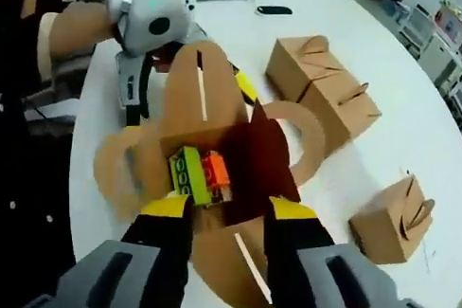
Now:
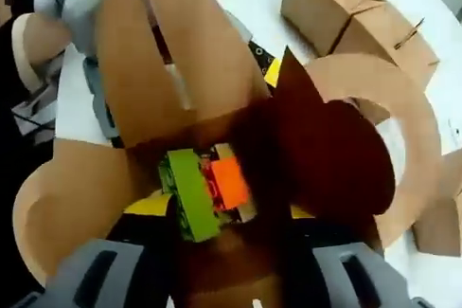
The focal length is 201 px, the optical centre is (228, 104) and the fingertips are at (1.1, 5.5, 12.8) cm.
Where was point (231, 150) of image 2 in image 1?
[218, 154]
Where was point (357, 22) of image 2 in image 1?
[314, 85]
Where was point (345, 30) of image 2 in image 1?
[306, 90]
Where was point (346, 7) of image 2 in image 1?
[309, 74]
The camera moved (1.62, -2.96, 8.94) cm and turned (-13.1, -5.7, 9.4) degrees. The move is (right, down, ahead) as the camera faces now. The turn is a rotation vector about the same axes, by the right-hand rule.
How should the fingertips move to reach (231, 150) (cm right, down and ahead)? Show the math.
In image 1: (218, 154)
Lens distortion: small
Without the rotation = (218, 154) rotated by (13.1, 5.7, -9.4) degrees = (242, 107)
Disparity in y = 107 - 150 = -43 px
Pixels from centre = 107 - 104 = 3 px
Depth = (focal length * move down - pixels from centre * move ahead) / disparity = (201 * (-2.96) - 3 * 8.94) / (-43) = (-594.96 - 26.82) / (-43) = -621.78 / (-43) = 14.5 cm
Right of the camera = (x - centre x) * depth / focal length = (231 - 228) * 14.5 / 201 = 0.2 cm
Down from the camera = (y - centre y) * depth / focal length = (150 - 104) * 14.5 / 201 = 3.3 cm
From the fingertips = (right, down, depth) - fingertips = (0.2, 3.3, 14.5) - (1.1, 5.5, 12.8) = (-0.9, -2.2, 1.7) cm
Between the fingers? no
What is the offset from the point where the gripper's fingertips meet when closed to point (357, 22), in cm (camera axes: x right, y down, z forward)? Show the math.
In image 1: (314, 85)
Lens distortion: too large to triangulate
Depth by eye ~ 14.4 cm
Right of the camera ~ 11.8 cm
Down from the camera ~ -7.5 cm
From the fingertips = (right, down, depth) - fingertips = (11.8, -7.5, 14.4) - (1.1, 5.5, 12.8) = (10.7, -13.0, 1.6) cm
Between the fingers? no
